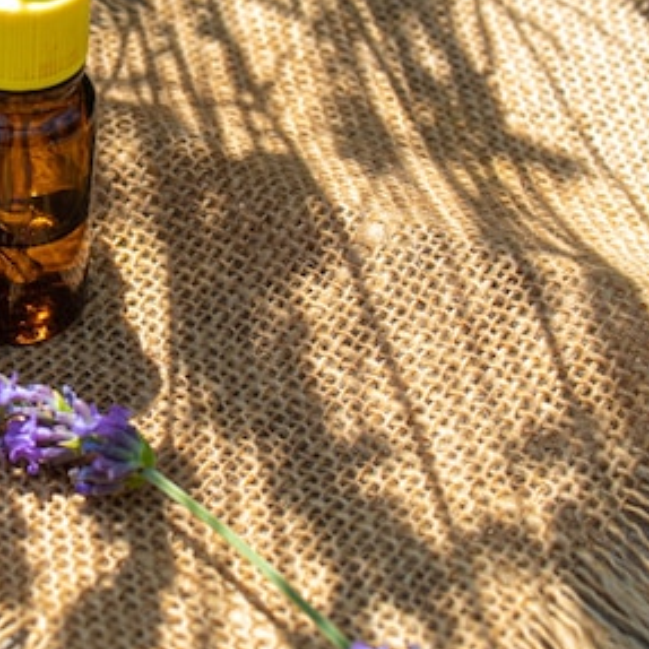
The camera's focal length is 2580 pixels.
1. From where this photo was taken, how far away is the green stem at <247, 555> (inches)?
around 15.9in
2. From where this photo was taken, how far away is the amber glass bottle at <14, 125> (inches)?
around 16.7in
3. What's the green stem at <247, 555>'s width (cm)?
around 0.2cm
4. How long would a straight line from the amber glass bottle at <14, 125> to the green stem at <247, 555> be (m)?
around 0.080m
